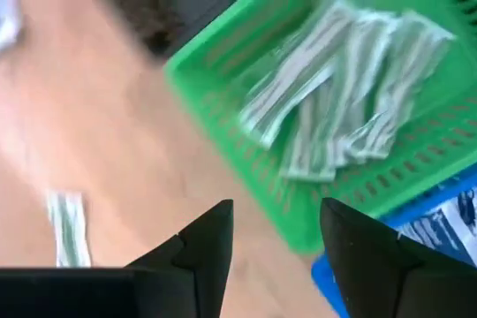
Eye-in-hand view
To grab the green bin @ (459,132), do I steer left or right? right
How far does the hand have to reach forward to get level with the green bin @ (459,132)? 3.8 centimetres
